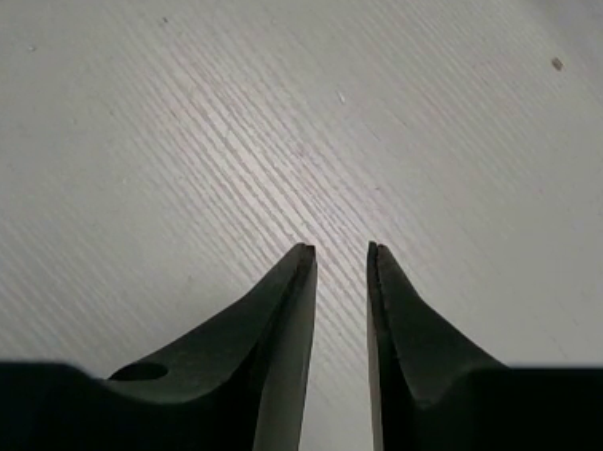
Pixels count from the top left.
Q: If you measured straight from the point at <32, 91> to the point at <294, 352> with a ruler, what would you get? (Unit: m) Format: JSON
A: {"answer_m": 0.201}
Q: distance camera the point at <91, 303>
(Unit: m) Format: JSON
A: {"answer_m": 0.254}
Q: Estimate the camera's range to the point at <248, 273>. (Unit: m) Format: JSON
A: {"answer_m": 0.263}
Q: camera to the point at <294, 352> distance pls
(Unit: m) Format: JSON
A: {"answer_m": 0.109}
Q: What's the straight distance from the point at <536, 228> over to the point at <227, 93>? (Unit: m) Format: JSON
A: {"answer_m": 0.153}
